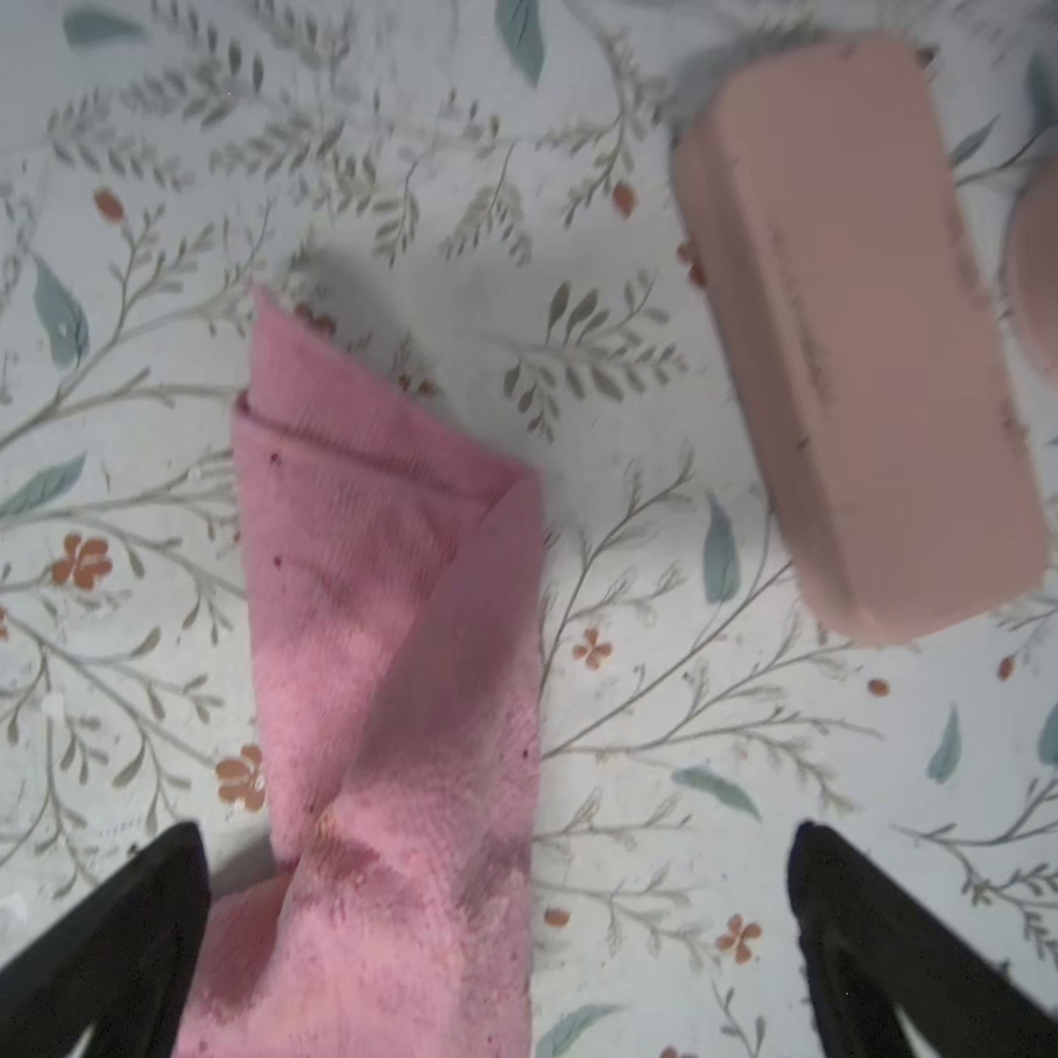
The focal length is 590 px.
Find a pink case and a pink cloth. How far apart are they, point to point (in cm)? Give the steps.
Pink case: at (815, 185), depth: about 17.0 cm
Pink cloth: at (374, 957), depth: about 14.4 cm
Offset in the image plane: about 22.4 cm
Depth offset = 17.0 - 14.4 = 2.6 cm
Straight-line distance = sqrt(offset in the image plane^2 + depth offset^2) = sqrt(22.4^2 + 2.6^2) = 22.6 cm
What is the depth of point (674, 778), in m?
0.19
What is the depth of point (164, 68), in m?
0.18
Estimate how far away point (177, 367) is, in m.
0.17
